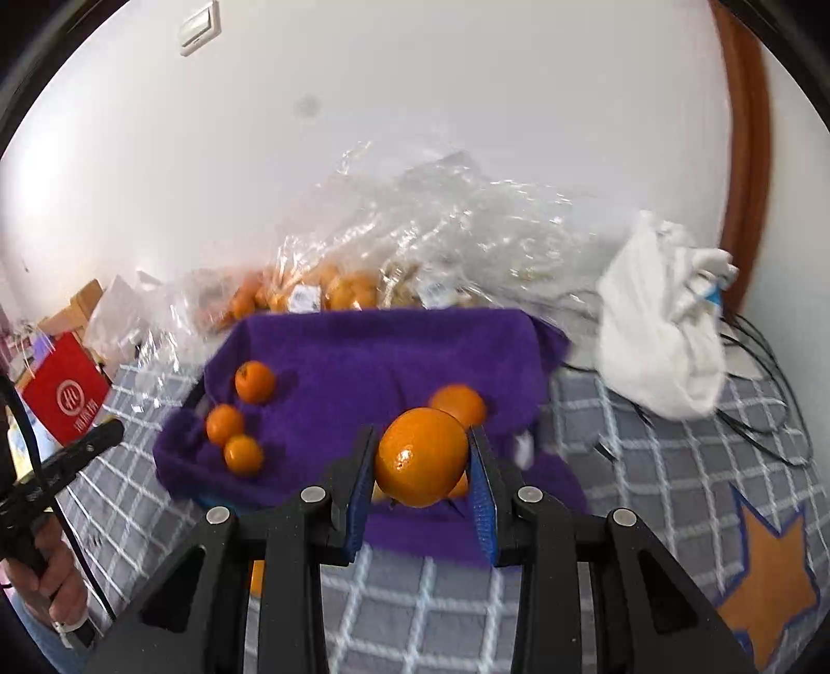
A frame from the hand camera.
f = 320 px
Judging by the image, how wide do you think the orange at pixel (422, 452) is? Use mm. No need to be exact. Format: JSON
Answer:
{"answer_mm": 30}
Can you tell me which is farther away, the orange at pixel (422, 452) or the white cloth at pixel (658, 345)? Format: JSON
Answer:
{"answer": "white cloth"}
